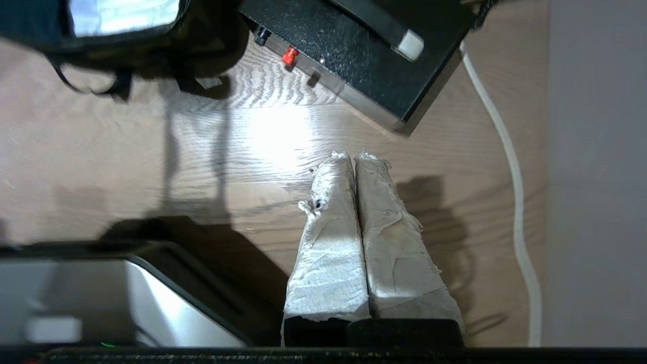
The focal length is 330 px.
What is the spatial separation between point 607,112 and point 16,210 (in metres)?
1.002

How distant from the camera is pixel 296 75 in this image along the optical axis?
1.888 ft

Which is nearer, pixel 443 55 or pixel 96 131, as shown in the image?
pixel 443 55

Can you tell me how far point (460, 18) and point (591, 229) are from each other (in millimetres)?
361

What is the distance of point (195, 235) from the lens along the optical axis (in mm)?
614

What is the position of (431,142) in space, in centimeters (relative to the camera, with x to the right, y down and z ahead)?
(18.7, -7.1, 57.6)

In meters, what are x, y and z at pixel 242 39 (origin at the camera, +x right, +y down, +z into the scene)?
(-0.143, -0.252, 0.571)

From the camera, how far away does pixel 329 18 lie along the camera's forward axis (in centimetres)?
42.2

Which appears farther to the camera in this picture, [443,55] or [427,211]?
[427,211]

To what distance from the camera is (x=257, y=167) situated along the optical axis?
1.952ft

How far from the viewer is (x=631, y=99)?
406mm

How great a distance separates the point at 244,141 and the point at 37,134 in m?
0.390

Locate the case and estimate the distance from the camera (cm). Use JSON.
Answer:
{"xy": [364, 55], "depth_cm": 42.5}

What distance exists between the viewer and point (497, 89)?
0.561 metres

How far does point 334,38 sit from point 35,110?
577 mm

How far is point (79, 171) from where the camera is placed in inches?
24.02

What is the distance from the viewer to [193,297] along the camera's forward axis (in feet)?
1.150
